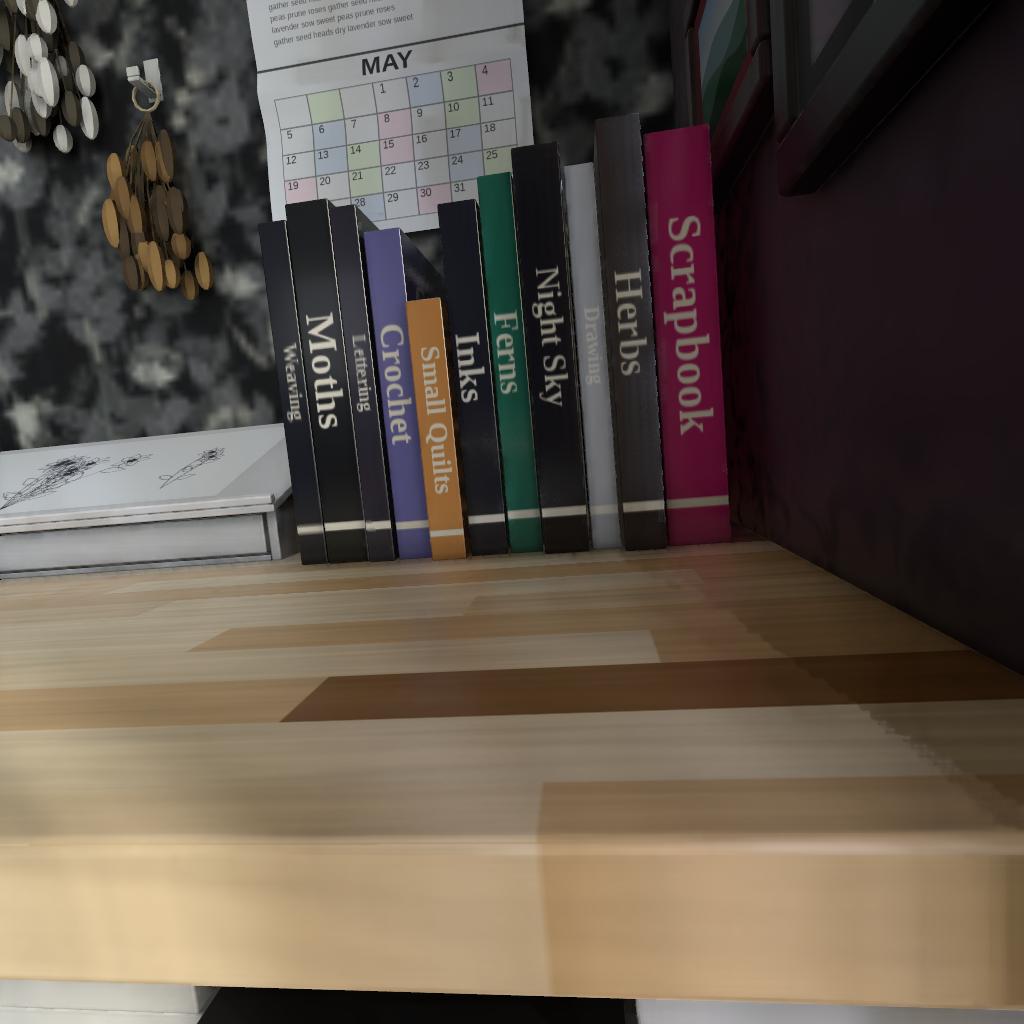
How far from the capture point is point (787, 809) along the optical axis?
0.129 meters

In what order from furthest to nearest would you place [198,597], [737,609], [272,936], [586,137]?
[586,137] > [198,597] > [737,609] > [272,936]

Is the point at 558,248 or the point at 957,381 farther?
the point at 558,248

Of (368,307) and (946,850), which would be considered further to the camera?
(368,307)

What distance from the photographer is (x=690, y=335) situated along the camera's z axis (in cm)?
42.4

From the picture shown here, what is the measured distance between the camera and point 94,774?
17.2 cm

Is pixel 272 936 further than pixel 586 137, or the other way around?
pixel 586 137

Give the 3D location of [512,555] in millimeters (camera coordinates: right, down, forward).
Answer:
(0, 34, 465)

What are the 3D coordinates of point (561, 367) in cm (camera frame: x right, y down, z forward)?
(3.6, -10.6, 43.9)

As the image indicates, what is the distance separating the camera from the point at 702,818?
0.421ft

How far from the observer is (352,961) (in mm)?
134

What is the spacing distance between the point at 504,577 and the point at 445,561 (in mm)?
91

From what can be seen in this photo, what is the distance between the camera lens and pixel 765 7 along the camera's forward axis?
31.7 centimetres

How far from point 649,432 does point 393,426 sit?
0.201 metres

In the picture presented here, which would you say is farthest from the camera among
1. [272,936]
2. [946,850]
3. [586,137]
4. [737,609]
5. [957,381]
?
[586,137]

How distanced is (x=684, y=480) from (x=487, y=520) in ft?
0.501

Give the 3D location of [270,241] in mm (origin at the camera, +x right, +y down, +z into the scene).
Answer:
(-194, -217, 479)

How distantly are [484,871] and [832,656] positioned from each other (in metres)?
0.146

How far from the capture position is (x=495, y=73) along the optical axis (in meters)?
0.700

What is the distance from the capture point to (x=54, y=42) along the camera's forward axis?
2.380 feet

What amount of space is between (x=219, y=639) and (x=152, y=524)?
0.322m

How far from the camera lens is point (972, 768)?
137mm

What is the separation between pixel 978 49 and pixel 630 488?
284 mm
